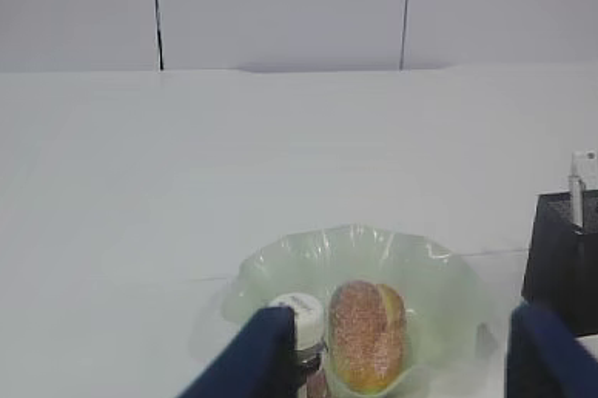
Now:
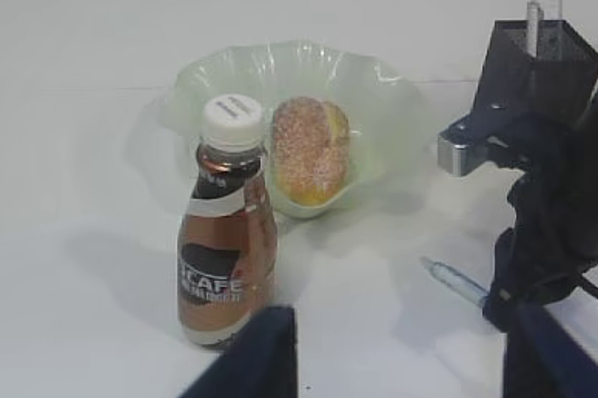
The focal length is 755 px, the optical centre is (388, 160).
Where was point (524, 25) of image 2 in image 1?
[568, 197]
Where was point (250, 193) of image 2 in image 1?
[312, 390]
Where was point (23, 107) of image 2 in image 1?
[96, 306]
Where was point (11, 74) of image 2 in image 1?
[85, 275]
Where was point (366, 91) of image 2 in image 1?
[418, 270]
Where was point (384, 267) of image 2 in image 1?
out of view
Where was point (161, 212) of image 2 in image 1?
out of view
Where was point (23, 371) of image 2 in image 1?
out of view
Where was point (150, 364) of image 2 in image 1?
out of view
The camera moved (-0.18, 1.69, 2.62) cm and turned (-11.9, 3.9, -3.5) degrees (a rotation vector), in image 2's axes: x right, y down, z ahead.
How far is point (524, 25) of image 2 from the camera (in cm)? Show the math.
Match in image 1: (568, 197)
Lens distortion: small
With the camera's turn undone = (568, 197) rotated by (11.9, -3.9, 3.5) degrees = (518, 49)
Disparity in y = 49 - 25 = 24 px
Pixels from centre = 49 - 160 = -111 px
Depth = (focal length × move down - pixels from centre × move ahead) / disparity = (755 × 1.69 - (-111) × 2.62) / 24 = (1275.95 - (-290.82)) / 24 = 1566.77 / 24 = 65.3 cm
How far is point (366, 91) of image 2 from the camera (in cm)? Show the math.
Match in image 1: (418, 270)
Lens distortion: small
With the camera's turn undone = (418, 270) rotated by (11.9, -3.9, 3.5) degrees = (364, 112)
Disparity in y = 112 - 91 = 21 px
Pixels from centre = 112 - 160 = -48 px
Depth = (focal length × move down - pixels from centre × move ahead) / disparity = (755 × 1.69 - (-48) × 2.62) / 21 = (1275.95 - (-125.76)) / 21 = 1401.71 / 21 = 66.7 cm
